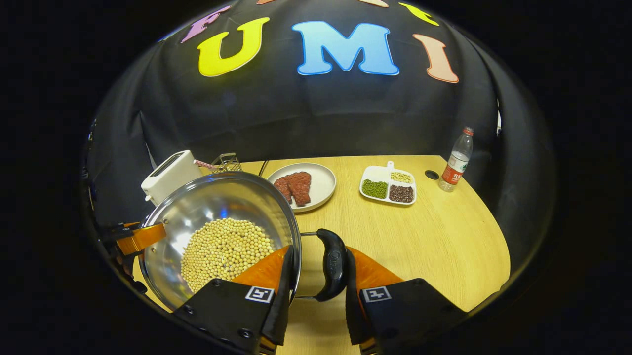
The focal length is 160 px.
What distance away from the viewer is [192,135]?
0.528 metres

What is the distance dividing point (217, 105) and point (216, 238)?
23.29 inches

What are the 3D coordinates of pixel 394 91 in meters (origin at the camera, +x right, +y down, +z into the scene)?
(0.282, -0.370, 0.442)

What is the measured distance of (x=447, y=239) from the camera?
253 millimetres

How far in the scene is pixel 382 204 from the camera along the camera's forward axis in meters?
0.386

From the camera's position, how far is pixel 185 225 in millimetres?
194

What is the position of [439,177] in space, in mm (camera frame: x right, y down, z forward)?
(430, -14, 439)

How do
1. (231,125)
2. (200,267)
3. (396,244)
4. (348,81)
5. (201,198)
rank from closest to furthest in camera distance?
(200,267), (201,198), (396,244), (348,81), (231,125)

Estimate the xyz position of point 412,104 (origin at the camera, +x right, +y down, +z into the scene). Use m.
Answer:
(0.363, -0.334, 0.460)

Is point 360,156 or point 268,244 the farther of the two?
point 360,156

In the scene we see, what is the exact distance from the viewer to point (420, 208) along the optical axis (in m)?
0.351

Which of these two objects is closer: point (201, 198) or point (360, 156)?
point (201, 198)

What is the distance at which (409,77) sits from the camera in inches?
15.31

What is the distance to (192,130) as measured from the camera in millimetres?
514

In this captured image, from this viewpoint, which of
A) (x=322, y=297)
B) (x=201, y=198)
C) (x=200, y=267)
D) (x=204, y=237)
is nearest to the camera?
(x=322, y=297)

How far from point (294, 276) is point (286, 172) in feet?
1.439

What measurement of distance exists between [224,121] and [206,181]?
472 mm

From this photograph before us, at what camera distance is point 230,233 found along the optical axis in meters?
0.201

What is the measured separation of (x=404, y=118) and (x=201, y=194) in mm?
673

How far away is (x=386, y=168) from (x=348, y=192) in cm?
16.6

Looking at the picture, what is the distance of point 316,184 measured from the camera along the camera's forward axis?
1.554 feet

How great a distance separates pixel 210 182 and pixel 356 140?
52.7 cm
